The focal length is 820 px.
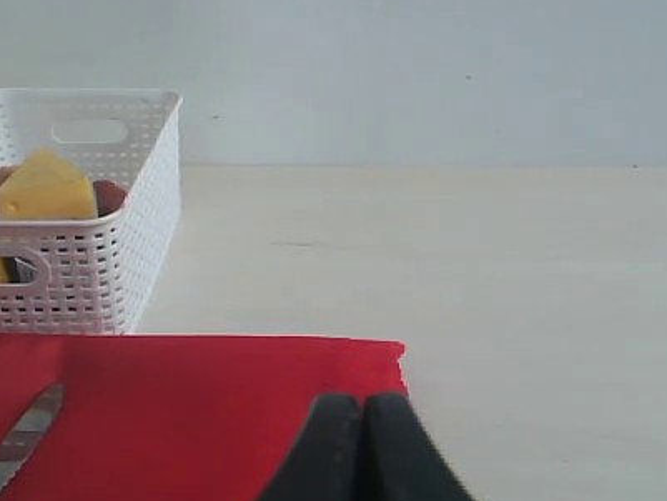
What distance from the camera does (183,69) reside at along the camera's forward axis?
66.8cm

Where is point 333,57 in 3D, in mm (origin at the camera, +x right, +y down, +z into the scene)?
(0, -156, 657)

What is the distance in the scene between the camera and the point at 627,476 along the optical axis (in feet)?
1.29

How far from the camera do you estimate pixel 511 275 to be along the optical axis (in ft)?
1.81

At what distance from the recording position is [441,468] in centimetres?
9.4

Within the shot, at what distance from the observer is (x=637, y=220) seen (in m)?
0.62

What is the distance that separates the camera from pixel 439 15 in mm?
635

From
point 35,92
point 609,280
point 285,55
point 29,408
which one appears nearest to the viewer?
point 29,408

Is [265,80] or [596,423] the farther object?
[265,80]

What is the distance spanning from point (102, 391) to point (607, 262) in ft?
1.13

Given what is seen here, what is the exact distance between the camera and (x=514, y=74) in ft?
2.16

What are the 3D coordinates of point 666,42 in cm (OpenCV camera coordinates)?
(26.2, -16.4, 63.8)

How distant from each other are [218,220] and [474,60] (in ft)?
0.79

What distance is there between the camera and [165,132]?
21.59 inches

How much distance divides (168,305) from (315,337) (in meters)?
0.11

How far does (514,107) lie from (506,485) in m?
0.37

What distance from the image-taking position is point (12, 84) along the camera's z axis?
0.68 metres

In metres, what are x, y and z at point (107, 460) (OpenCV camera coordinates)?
(-0.106, 0.098, 0.392)

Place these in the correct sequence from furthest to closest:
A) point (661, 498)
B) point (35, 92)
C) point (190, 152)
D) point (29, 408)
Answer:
point (190, 152) > point (35, 92) > point (29, 408) > point (661, 498)

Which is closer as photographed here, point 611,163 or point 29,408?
point 29,408

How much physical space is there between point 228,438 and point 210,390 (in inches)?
1.37

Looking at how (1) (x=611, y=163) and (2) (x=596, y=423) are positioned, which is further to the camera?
(1) (x=611, y=163)

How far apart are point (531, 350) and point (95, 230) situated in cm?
25.3
